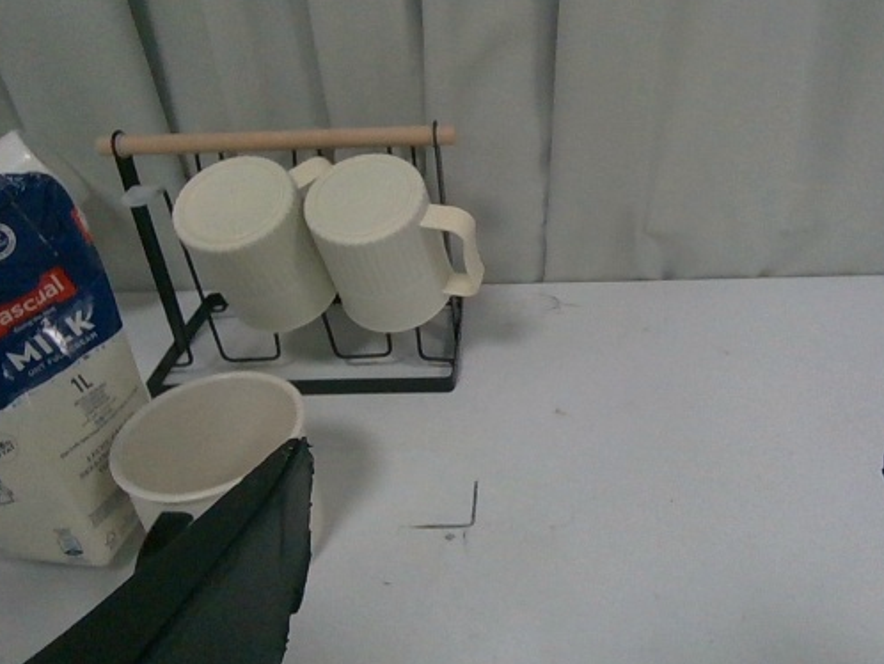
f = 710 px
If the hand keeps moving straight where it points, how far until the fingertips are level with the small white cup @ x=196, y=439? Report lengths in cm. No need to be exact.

The small white cup @ x=196, y=439 is 23 cm ahead.

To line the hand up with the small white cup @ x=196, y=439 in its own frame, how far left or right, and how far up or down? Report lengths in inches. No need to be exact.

Move 8 in left and 8 in down.

